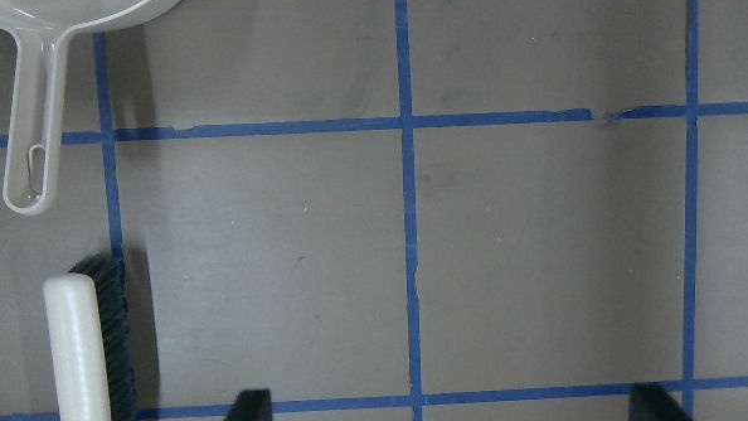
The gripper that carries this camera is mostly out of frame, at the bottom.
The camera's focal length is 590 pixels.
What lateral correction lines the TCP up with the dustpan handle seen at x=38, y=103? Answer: It comes to 26.4 cm to the left.
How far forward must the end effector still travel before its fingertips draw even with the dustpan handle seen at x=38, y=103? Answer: The dustpan handle seen at x=38, y=103: 24.4 cm.
